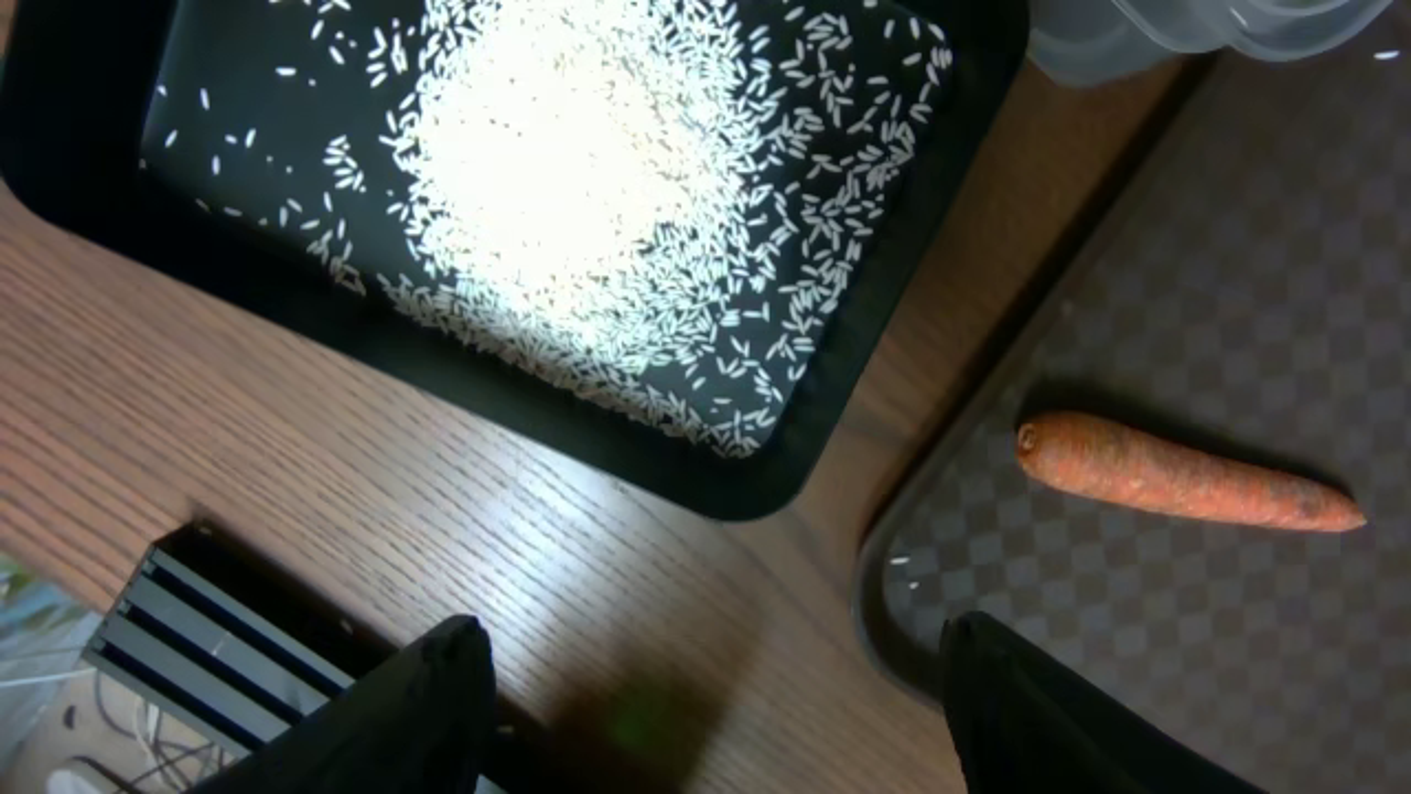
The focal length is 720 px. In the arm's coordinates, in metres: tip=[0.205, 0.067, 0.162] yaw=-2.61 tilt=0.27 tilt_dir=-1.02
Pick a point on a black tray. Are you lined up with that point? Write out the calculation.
Black tray: at (84, 45)
Where the gripper would land: (711, 405)
Error right in the picture ≈ -0.198 m
Error up in the picture ≈ 0.117 m
Picture right, in the arm's axes = (cos(yaw), sin(yaw)) = (cos(-2.61), sin(-2.61)) = (-0.862, -0.507)
Picture up, in the arm's axes = (-sin(yaw), cos(yaw)) = (0.507, -0.862)
Move = error right * picture right + error up * picture up = -0.198 * (-0.862, -0.507) + 0.117 * (0.507, -0.862) = (0.230, 0.000) m
New position = tip + move = (0.205, 0.067) + (0.230, 0.000) = (0.435, 0.067) m
Length of the move = sqrt(0.230^2 + 0.000^2) = 0.230 m
Lined up (within 0.02 m)? 0.230 >= 0.02, so no
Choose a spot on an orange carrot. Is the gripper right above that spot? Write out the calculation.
Orange carrot: at (1094, 459)
Where the gripper would land: (711, 405)
Error right in the picture ≈ 0.128 m
Error up in the picture ≈ -0.011 m
Picture right, in the arm's axes = (cos(yaw), sin(yaw)) = (cos(-2.61), sin(-2.61)) = (-0.862, -0.507)
Picture up, in the arm's axes = (-sin(yaw), cos(yaw)) = (0.507, -0.862)
Move = error right * picture right + error up * picture up = 0.128 * (-0.862, -0.507) + (-0.011) * (0.507, -0.862) = (-0.116, -0.055) m
New position = tip + move = (0.205, 0.067) + (-0.116, -0.055) = (0.089, 0.012) m
Length of the move = sqrt((-0.116)^2 + (-0.055)^2) = 0.128 m
Lined up (within 0.02 m)? 0.128 >= 0.02, so no
